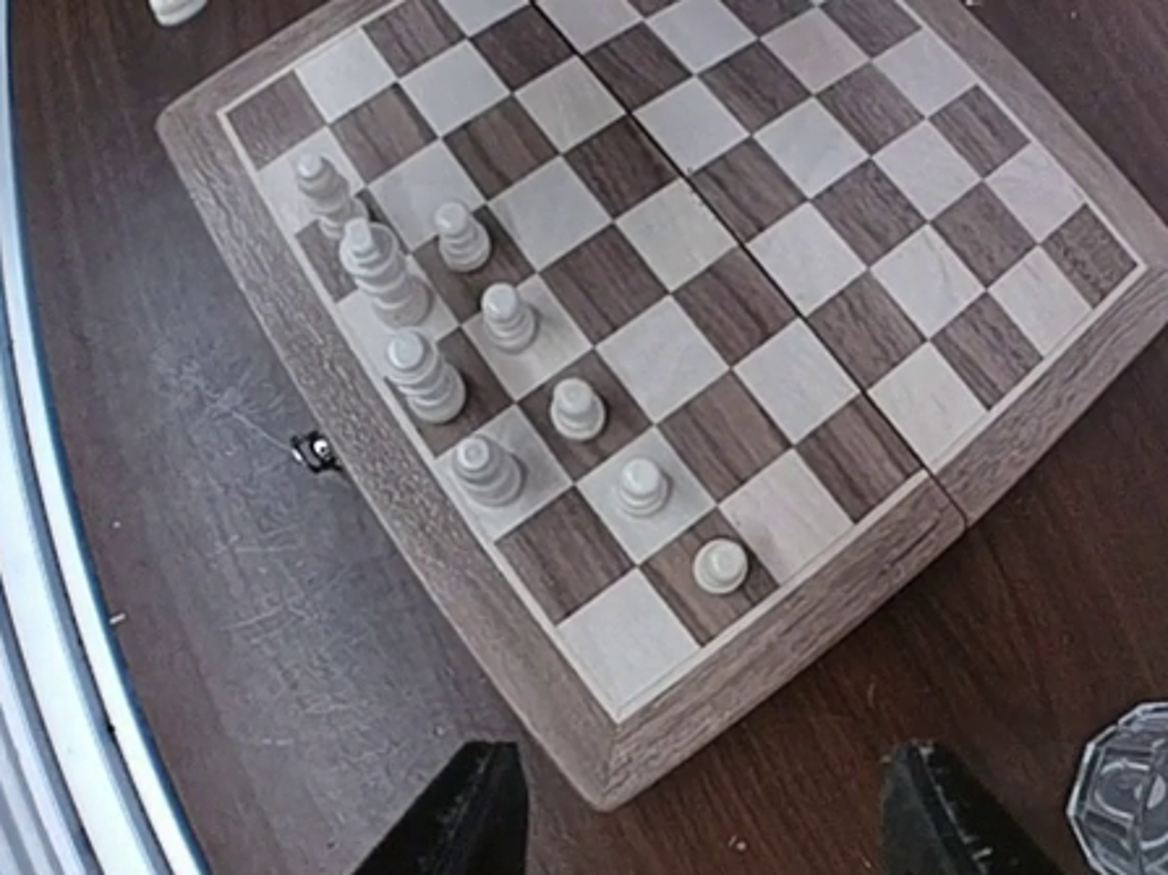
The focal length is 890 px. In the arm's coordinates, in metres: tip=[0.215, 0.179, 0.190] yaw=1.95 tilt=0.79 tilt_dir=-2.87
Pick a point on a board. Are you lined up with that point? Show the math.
Board: at (842, 270)
Going straight down, the gripper lands at: (646, 705)
Error right in the image ≈ 0.064 m
Error up in the image ≈ 0.135 m
Image right, in the arm's axes = (cos(yaw), sin(yaw)) = (cos(1.95), sin(1.95)) = (-0.370, 0.929)
Image up, in the arm's axes = (-sin(yaw), cos(yaw)) = (-0.929, -0.370)
Move = error right × image right + error up × image up = 0.064 × (-0.370, 0.929) + 0.135 × (-0.929, -0.370) = (-0.149, 0.010) m
New position = tip + move = (0.215, 0.179) + (-0.149, 0.010) = (0.066, 0.189) m
Distance to move = √((-0.149)² + 0.010²) = 0.149 m
Lined up (within 0.02 m)? 0.149 ≥ 0.02, so no
